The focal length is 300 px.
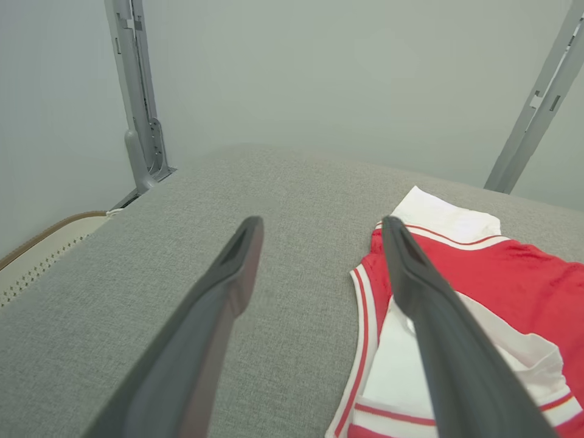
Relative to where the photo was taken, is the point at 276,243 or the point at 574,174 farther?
the point at 574,174

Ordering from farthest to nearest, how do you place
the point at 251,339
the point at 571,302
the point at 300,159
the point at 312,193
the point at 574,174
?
the point at 574,174 > the point at 300,159 > the point at 312,193 > the point at 571,302 > the point at 251,339

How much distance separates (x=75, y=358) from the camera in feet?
0.730

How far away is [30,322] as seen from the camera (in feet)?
0.802

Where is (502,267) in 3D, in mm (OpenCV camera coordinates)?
(219, 51, 295)

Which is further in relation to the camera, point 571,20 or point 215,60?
point 215,60

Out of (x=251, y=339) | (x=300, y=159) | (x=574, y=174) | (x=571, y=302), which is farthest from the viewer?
(x=574, y=174)

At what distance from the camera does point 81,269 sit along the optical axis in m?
0.287

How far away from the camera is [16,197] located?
0.533 metres

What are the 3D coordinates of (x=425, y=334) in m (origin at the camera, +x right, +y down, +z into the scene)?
(0.033, 0.029, 0.072)

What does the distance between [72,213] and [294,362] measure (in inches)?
25.98

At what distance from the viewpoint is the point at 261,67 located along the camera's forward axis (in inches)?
29.63

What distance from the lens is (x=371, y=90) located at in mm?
714

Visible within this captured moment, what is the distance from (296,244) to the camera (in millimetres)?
316

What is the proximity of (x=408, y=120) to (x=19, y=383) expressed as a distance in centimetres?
79.7

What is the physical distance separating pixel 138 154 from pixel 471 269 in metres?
0.836

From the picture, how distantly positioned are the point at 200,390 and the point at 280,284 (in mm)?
211

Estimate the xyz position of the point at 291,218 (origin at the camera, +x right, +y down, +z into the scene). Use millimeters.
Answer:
(0, -1, 350)

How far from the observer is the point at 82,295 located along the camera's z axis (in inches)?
10.34

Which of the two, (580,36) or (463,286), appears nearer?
(463,286)

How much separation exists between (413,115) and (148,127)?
75.6 cm

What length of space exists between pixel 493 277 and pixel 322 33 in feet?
2.105

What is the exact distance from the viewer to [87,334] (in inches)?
9.26
